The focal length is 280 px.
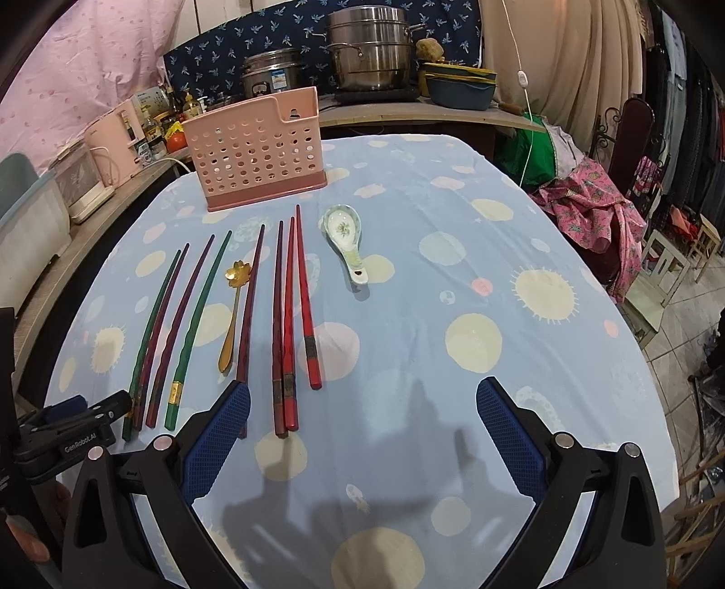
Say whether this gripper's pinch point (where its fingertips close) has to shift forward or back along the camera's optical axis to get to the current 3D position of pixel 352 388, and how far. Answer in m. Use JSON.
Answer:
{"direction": "forward", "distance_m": 0.049}

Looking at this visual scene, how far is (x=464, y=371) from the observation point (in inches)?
7.06

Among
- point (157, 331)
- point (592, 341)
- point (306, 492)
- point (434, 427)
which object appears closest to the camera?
point (306, 492)

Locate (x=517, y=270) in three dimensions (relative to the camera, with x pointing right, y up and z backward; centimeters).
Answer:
(14.5, 3.3, -23.7)

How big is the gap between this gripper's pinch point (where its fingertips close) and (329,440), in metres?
0.06

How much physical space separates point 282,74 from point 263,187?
2.415 ft

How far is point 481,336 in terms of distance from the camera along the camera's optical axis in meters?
0.20

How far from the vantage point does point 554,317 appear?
0.653 feet

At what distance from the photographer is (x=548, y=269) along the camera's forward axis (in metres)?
0.24

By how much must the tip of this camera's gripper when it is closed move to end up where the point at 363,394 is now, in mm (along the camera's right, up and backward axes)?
(-2, -22, -46)

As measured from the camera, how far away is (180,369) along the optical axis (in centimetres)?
18.8

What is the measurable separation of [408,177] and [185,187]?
1.431 ft

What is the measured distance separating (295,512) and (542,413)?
16.8cm

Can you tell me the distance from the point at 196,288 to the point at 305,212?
15.6 centimetres

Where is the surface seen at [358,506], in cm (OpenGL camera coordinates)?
(-0.4, -11.4, -12.8)

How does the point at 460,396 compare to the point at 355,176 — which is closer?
the point at 460,396

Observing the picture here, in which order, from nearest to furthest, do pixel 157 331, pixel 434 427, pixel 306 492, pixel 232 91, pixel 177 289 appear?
pixel 306 492 < pixel 434 427 < pixel 157 331 < pixel 177 289 < pixel 232 91

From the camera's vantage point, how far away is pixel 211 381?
0.18 m

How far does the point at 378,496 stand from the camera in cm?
13.2

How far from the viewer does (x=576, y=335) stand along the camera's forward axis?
0.19m

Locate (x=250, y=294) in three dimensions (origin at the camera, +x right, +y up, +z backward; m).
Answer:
(-0.101, 0.009, -0.236)

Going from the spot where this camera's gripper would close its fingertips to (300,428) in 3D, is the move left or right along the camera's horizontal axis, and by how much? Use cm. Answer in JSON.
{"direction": "left", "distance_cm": 4.2}

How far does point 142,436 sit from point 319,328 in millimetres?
176

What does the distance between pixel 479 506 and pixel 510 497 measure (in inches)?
0.81

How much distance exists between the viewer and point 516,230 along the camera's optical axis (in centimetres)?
27.8

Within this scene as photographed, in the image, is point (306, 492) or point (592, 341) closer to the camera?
point (306, 492)

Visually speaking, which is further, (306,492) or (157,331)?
(157,331)
